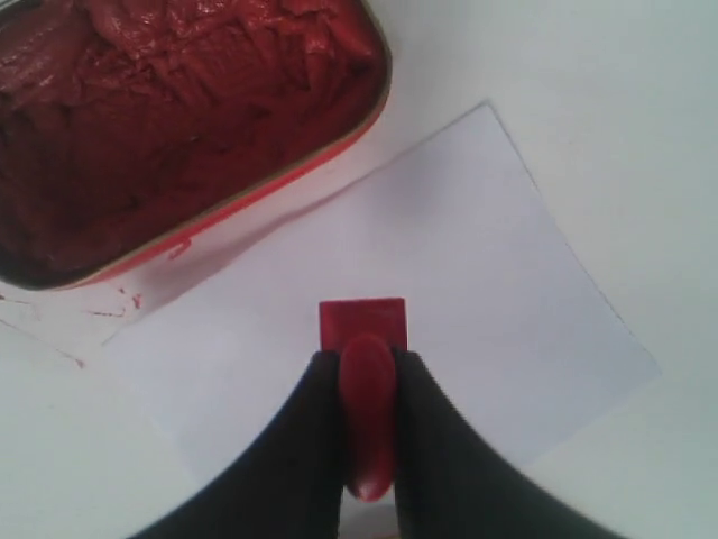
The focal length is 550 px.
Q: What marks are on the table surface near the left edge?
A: There are a few thin red streaks and small smudges.
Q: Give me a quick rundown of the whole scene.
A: Dark gripper fingers hold a red object with a rounded top and a rectangular end over a blank sheet of white paper. A rounded red container, stained red inside, sits at the upper left on a white surface. There are a few red smears on the surface beside it.
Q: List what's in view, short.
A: Red container, white paper, red gripped object, dark gripper fingers, white surface
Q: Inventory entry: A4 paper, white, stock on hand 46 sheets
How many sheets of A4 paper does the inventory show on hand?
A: The inventory shows 46 sheets on hand.
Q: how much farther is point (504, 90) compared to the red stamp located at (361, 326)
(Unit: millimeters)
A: 64
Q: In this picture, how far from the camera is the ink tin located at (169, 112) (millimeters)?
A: 179
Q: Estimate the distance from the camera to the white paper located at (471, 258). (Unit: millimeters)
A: 184
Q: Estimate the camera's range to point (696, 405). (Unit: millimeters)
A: 181
